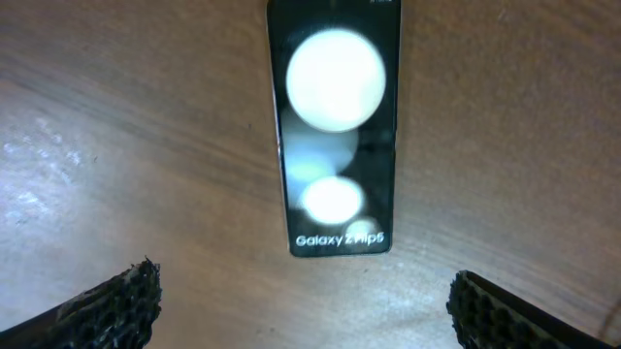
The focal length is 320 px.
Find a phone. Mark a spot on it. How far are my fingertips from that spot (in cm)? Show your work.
Where the fingertips would meet: pixel (308, 286), depth ≈ 9.5 cm
Phone: pixel (335, 37), depth ≈ 17.1 cm
Ahead = object depth - fingertip depth = 17.1 - 9.5 = 7.6 cm
Right of the fingertips ≈ 1.4 cm
Down from the fingertips ≈ -10.9 cm
Straight-line distance = √(ahead² + right² + down²) = √(7.6² + 1.4² + (-10.9)²) = 13.4 cm
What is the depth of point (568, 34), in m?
0.176
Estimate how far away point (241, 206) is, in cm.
21.6
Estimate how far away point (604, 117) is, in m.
0.191
